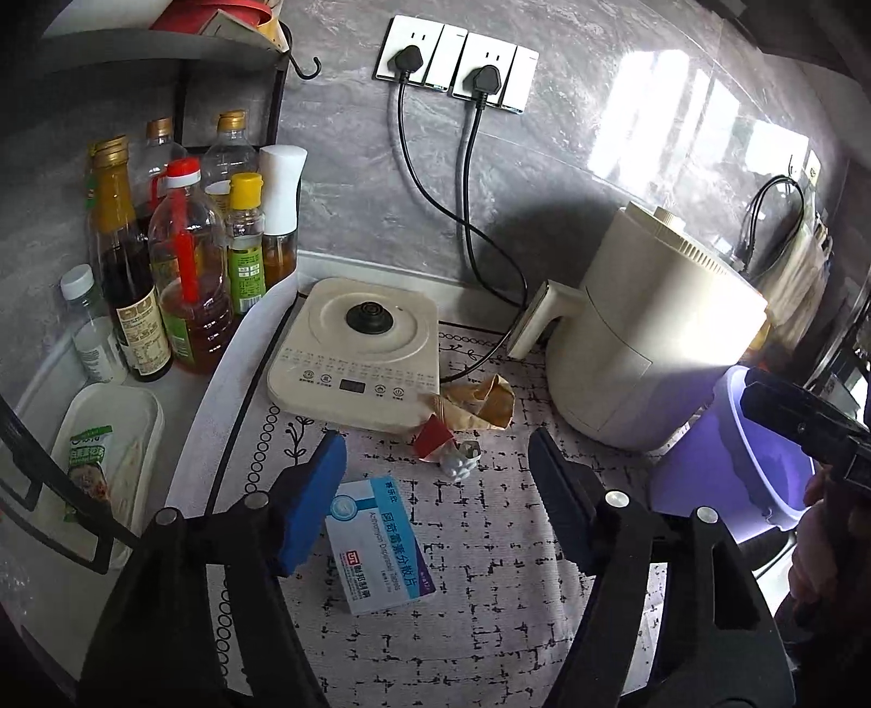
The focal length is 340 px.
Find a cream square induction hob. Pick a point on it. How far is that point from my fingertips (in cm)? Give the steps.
Where the fingertips would meet: pixel (433, 436), depth ≈ 13.1 cm
Cream square induction hob: pixel (356, 351), depth ≈ 35.2 cm
Ahead = object depth - fingertip depth = 35.2 - 13.1 = 22.1 cm
Right of the fingertips ≈ -8.3 cm
Down from the fingertips ≈ -3.2 cm
Total distance = √(ahead² + right² + down²) = √(22.1² + (-8.3)² + (-3.2)²) = 23.8 cm
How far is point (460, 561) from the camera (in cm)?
23.4
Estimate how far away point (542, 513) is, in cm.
28.2
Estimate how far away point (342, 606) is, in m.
0.183
